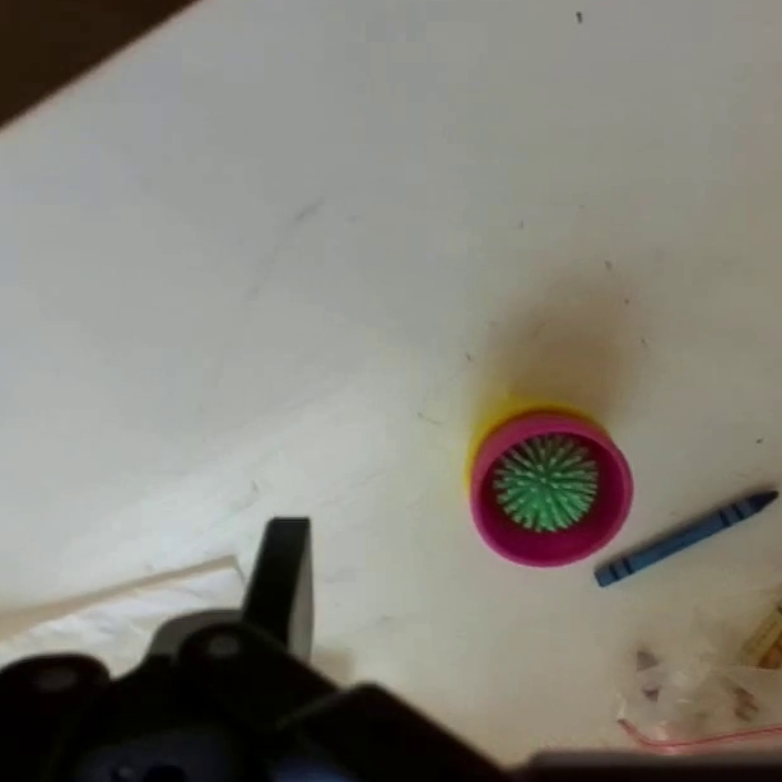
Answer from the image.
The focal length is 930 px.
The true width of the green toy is 38 mm.
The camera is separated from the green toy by 342 mm.
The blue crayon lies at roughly 404 mm from the camera.
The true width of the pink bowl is 59 mm.
